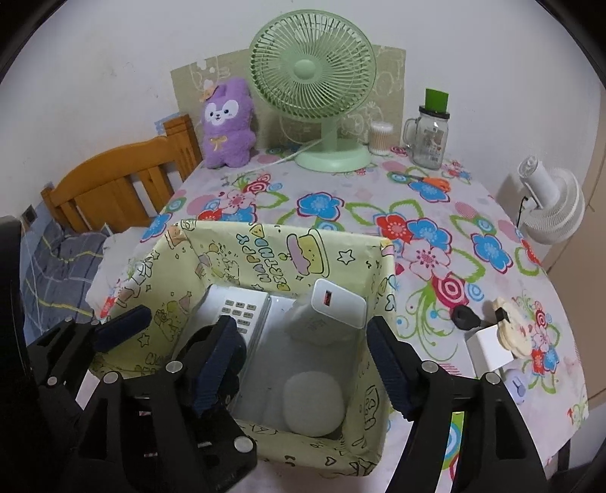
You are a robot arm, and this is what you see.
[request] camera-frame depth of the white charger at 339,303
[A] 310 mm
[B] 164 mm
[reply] [B] 164 mm
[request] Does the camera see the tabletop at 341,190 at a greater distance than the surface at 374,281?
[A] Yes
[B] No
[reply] [A] Yes
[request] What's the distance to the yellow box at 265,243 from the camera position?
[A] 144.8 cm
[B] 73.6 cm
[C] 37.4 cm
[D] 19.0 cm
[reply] [D] 19.0 cm
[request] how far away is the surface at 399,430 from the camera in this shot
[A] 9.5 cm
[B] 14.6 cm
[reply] [B] 14.6 cm
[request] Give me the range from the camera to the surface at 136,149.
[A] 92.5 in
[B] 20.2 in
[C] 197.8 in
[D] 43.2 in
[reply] [B] 20.2 in
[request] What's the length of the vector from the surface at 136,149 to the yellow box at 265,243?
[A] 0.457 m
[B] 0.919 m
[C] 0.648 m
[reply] [C] 0.648 m
